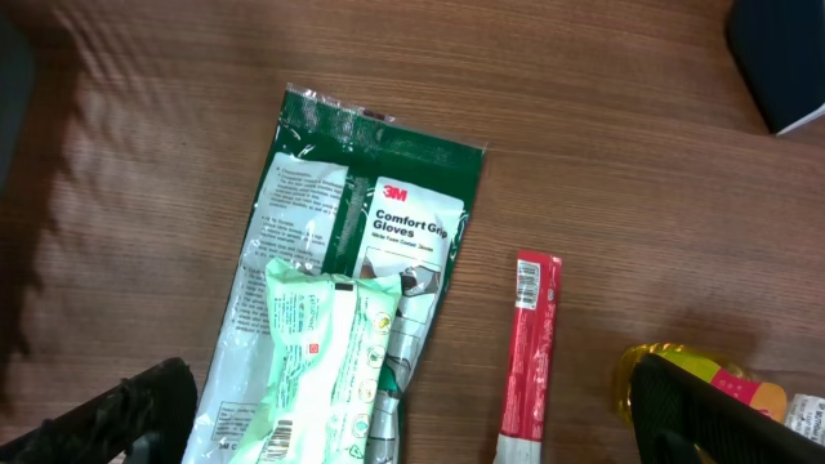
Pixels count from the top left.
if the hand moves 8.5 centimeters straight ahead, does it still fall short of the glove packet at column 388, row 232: Yep.
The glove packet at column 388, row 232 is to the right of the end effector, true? Nope.
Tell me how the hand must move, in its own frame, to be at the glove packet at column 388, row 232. Left 1.6 centimeters, then down 4.7 centimeters, then forward 17.2 centimeters.
